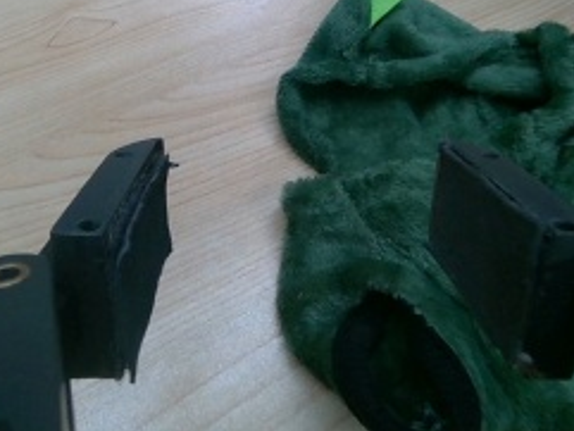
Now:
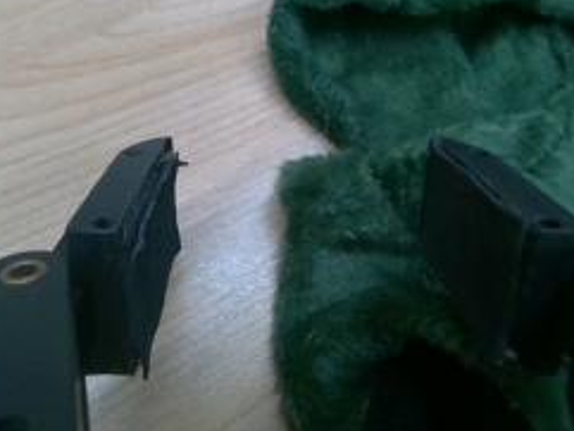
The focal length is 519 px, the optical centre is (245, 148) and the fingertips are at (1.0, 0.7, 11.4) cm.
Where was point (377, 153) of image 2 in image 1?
[347, 175]
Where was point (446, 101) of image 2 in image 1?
[399, 146]
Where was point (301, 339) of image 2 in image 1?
[295, 296]
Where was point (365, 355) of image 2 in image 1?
[337, 304]
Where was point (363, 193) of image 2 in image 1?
[337, 201]
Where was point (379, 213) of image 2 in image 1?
[348, 214]
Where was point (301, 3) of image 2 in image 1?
[299, 79]
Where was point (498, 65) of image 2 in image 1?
[440, 123]
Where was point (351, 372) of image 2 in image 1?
[327, 317]
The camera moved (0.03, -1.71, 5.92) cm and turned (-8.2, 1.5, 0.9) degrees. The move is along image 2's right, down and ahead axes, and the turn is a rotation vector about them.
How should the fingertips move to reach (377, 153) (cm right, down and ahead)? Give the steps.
Match in image 1: (347, 175)
Lens distortion: small
Corrected for the turn = (347, 175) rotated by (8.2, -1.5, -0.9) degrees = (333, 99)
Disparity in y = 99 - 153 = -54 px
Pixels from centre = 99 - 148 = -49 px
Depth = (focal length * move down - pixels from centre * move ahead) / disparity = (519 * (-1.71) - (-49) * 5.92) / (-54) = (-887.49 - (-290.08)) / (-54) = -597.41 / (-54) = 11.1 cm
Right of the camera = (x - centre x) * depth / focal length = (377 - 245) * 11.1 / 519 = 2.8 cm
Down from the camera = (y - centre y) * depth / focal length = (153 - 148) * 11.1 / 519 = 0.1 cm
Offset = (right, down, depth) - fingertips = (2.8, 0.1, 11.1) - (1.0, 0.7, 11.4) = (1.8, -0.6, -0.3) cm
Between the fingers? yes
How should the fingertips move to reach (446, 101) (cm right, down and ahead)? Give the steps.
Match in image 1: (399, 146)
Lens distortion: small
Corrected for the turn = (399, 146) rotated by (8.2, -1.5, -0.9) degrees = (385, 69)
Disparity in x = 385 - 446 = -61 px
Pixels from centre = 385 - 245 = 140 px
Depth = (focal length * move right - pixels from centre * move ahead) / disparity = (519 * 0.03 - 140 * 5.92) / (-61) = (15.57 - 828.8) / (-61) = -813.23 / (-61) = 13.3 cm
Right of the camera = (x - centre x) * depth / focal length = (446 - 245) * 13.3 / 519 = 5.2 cm
Down from the camera = (y - centre y) * depth / focal length = (101 - 148) * 13.3 / 519 = -1.2 cm
Offset = (right, down, depth) - fingertips = (5.2, -1.2, 13.3) - (1.0, 0.7, 11.4) = (4.2, -1.9, 1.9) cm
Between the fingers? no
